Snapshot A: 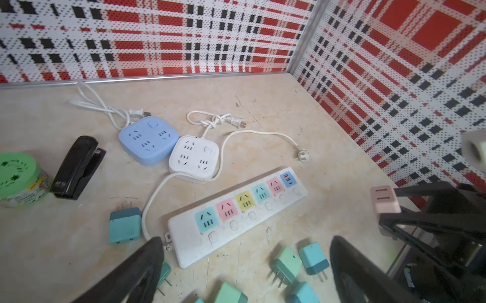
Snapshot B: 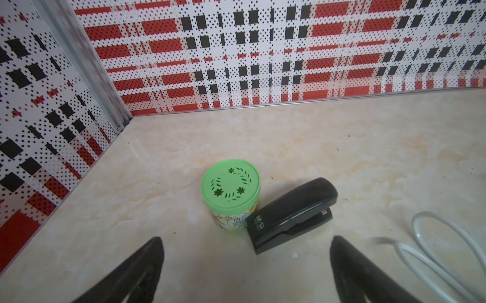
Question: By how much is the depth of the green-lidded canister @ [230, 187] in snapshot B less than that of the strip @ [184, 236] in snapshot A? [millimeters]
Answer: 94 millimeters

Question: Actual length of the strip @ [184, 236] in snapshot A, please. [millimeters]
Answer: 297 millimeters

